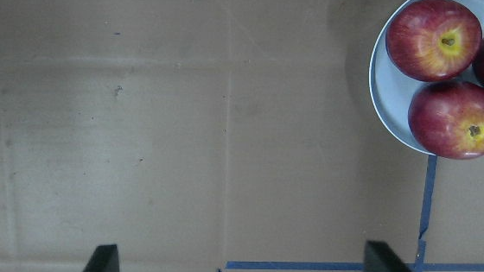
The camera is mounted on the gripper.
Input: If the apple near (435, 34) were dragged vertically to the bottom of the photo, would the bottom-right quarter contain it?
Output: Yes.
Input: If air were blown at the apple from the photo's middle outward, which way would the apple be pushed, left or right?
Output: Right.
